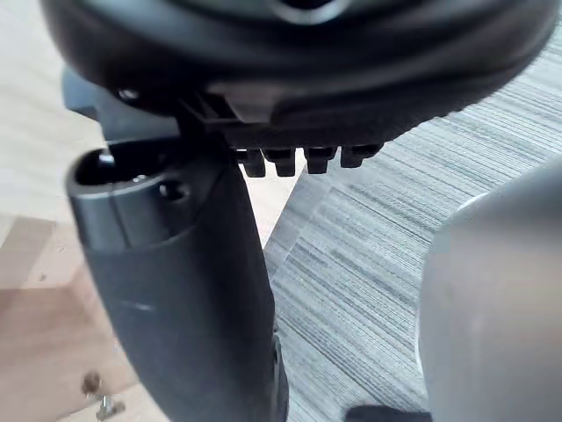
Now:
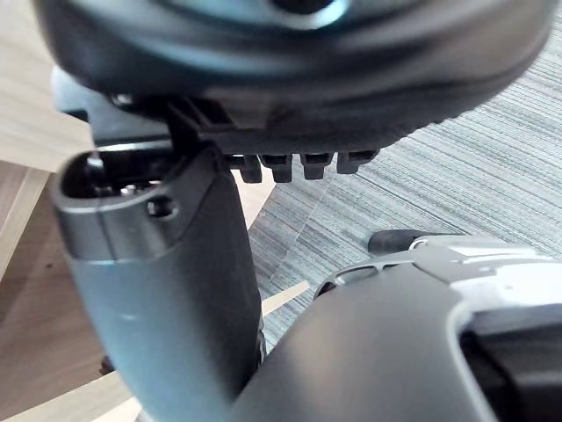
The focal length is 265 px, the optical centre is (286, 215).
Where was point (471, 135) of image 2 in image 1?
[459, 160]
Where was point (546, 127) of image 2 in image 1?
[534, 153]
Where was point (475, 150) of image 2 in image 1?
[463, 175]
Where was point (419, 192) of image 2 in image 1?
[407, 215]
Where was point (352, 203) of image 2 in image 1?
[341, 224]
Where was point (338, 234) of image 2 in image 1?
[327, 254]
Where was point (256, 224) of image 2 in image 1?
hidden
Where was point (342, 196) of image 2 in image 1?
[332, 216]
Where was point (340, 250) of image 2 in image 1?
[328, 269]
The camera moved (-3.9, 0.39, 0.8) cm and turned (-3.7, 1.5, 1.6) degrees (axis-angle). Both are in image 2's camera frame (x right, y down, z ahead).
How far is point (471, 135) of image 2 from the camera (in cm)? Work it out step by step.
Match in image 1: (459, 160)
Lens distortion: small
With the camera's turn undone = (459, 160) rotated by (3.7, -1.5, -1.6) degrees = (450, 138)
Parallax in x = 450 - 471 = -21 px
Pixels from centre = 450 - 286 = 164 px
Depth = (focal length * move right - pixels from centre * move ahead) / parallax = (265 * (-3.9) - 164 * 0.8) / (-21) = (-1033.5 - 131.2) / (-21) = -1164.7 / (-21) = 55.5 cm
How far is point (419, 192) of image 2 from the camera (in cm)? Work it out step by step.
Match in image 1: (407, 215)
Lens distortion: small
With the camera's turn undone = (407, 215) rotated by (3.7, -1.5, -1.6) degrees = (399, 195)
Parallax in x = 399 - 419 = -20 px
Pixels from centre = 399 - 286 = 113 px
Depth = (focal length * move right - pixels from centre * move ahead) / parallax = (265 * (-3.9) - 113 * 0.8) / (-20) = (-1033.5 - 90.4) / (-20) = -1123.9 / (-20) = 56.2 cm
